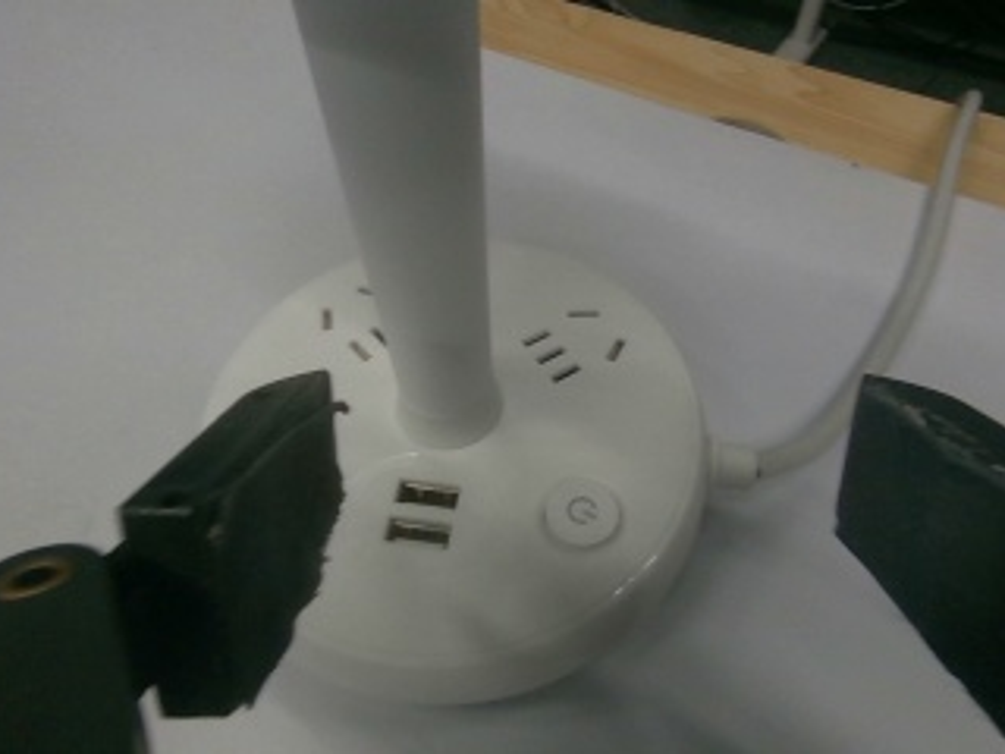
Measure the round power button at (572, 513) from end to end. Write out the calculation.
Physical size ≈ 1.5 cm
Opposite edges: (544, 513), (620, 513)
Apparent size = 620 - 544 = 76 px
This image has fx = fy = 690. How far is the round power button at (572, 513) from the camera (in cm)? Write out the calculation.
Depth = focal length × physical size / apparent size = 690 × 1.5 / 76 = 13.6 cm
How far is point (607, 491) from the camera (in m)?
0.14
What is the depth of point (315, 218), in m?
0.24
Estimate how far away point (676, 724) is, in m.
0.14
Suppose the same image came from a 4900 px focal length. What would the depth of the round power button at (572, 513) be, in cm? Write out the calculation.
Depth = focal length × physical size / apparent size = 4900 × 1.5 / 76 = 96.7 cm
